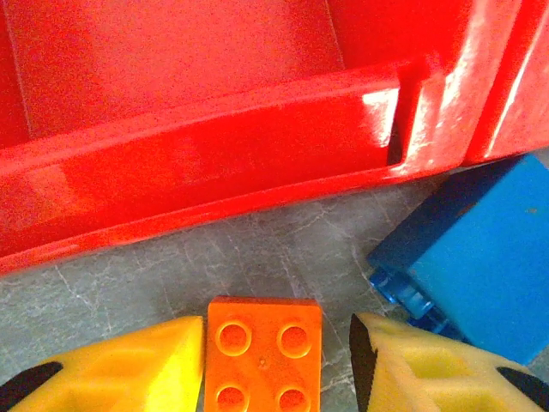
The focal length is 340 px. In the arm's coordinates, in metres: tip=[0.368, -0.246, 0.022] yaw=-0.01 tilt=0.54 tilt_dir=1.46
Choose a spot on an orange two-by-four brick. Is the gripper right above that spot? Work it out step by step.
Orange two-by-four brick: pixel (263, 348)
Going straight down, the gripper lands at: (274, 331)
Offset right in the image ≈ -0.003 m
Offset up in the image ≈ -0.003 m
Image right, in the arm's axes = (cos(yaw), sin(yaw)) = (cos(-0.01), sin(-0.01)) = (1.000, -0.010)
Image up, in the arm's axes = (-sin(yaw), cos(yaw)) = (0.010, 1.000)
Move = offset right × image right + offset up × image up = -0.003 × (1.000, -0.010) + (-0.003) × (0.010, 1.000) = (-0.003, -0.003) m
New position = tip + move = (0.368, -0.246) + (-0.003, -0.003) = (0.365, -0.249) m
Length of the move = √((-0.003)² + (-0.003)²) = 0.004 m
Lined up (within 0.02 m)? 0.004 < 0.02, so yes
